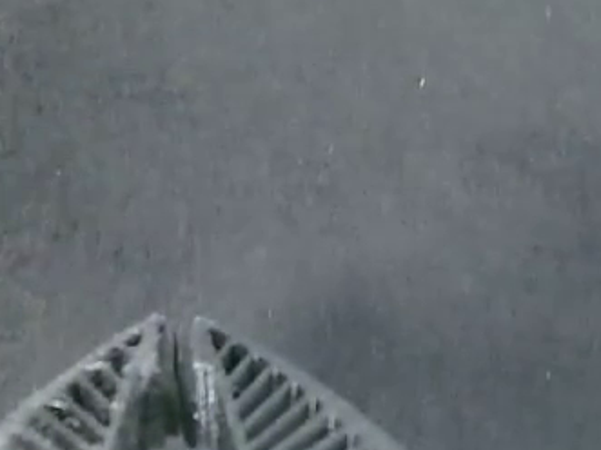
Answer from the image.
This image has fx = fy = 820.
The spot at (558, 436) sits 19.5 centimeters from the camera.
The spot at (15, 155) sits 19.6 centimeters from the camera.
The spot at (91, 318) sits 18.5 centimeters from the camera.
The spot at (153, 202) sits 19.8 centimeters from the camera.
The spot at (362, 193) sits 21.0 centimeters from the camera.
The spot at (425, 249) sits 20.7 centimeters from the camera.
